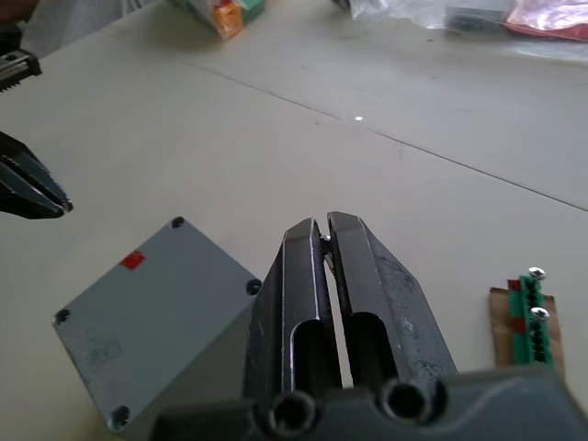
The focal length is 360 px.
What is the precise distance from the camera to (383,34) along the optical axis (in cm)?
40.3

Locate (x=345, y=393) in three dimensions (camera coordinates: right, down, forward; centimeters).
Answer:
(0.8, 2.7, 5.5)

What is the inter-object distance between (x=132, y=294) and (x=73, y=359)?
1.28 inches

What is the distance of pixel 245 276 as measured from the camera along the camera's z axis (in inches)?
6.21

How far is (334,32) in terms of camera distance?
427mm

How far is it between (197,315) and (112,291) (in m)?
0.04

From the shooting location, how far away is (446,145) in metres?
0.28

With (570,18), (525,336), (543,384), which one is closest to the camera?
(543,384)

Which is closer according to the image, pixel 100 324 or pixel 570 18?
pixel 100 324

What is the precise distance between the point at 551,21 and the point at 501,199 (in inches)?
8.39

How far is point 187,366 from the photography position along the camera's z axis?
0.14 m

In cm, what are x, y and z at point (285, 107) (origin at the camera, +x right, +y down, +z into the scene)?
(-0.8, -10.6, 34.2)

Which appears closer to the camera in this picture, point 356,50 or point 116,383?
point 116,383

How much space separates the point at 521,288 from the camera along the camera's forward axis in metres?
0.19

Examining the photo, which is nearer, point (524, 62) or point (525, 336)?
point (525, 336)

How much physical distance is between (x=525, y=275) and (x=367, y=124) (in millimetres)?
172

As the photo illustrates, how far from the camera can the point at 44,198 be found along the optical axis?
16.4cm

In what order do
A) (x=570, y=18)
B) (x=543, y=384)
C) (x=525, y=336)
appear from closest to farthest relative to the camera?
(x=543, y=384) → (x=525, y=336) → (x=570, y=18)

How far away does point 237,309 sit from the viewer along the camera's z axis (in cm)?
14.8

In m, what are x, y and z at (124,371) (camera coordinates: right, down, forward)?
(-0.065, 0.058, 0.136)

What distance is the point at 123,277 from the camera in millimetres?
164

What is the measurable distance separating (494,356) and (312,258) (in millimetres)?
144

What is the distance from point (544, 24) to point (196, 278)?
378mm
